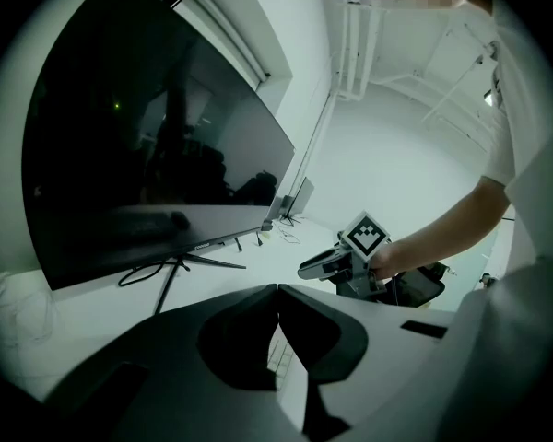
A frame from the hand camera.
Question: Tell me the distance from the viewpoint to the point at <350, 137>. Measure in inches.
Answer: 69.2 in.

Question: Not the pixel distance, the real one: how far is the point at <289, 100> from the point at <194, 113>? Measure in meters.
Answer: ~0.925 m

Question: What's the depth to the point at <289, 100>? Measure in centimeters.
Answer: Maybe 76.1 cm.

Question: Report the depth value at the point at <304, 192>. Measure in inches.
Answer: Approximately 52.0 in.

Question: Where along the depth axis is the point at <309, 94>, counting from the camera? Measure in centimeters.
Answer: I'd estimate 97.0 cm.

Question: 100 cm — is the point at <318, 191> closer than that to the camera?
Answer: nope

